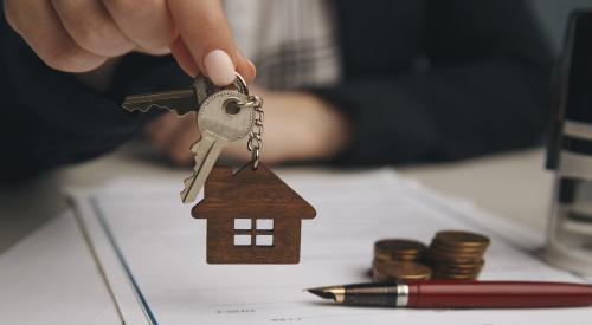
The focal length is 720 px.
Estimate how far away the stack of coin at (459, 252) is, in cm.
44.5
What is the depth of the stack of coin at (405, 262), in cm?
45.0
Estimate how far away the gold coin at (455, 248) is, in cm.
44.2
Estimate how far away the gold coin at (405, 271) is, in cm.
43.3
